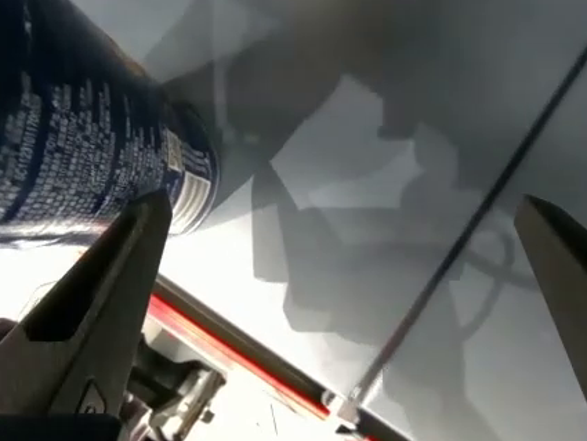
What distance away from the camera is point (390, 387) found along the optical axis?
20.1 centimetres

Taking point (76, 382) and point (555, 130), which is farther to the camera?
point (555, 130)

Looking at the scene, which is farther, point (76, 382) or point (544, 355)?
point (544, 355)

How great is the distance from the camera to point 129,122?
0.360 feet

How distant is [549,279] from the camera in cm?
10.5

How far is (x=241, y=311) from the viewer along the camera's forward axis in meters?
0.208

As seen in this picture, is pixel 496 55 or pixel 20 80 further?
pixel 496 55

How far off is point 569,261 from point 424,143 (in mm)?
120

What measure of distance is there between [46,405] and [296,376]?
0.492 feet

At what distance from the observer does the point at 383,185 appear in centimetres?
20.6

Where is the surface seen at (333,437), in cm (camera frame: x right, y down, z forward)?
(1.9, 10.0, 20.7)

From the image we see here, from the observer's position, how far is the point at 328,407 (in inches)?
8.04

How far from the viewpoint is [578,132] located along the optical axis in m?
0.203

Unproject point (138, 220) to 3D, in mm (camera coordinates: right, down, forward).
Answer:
(-36, 0, 107)

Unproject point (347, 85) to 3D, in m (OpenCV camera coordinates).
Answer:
(0.025, -0.063, 0.209)

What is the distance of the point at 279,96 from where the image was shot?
210 millimetres

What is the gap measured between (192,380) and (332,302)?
861 mm

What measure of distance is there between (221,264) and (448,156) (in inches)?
4.54

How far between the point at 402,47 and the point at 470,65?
3.3 centimetres

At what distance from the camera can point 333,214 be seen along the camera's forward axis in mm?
206

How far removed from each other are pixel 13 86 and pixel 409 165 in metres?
0.164
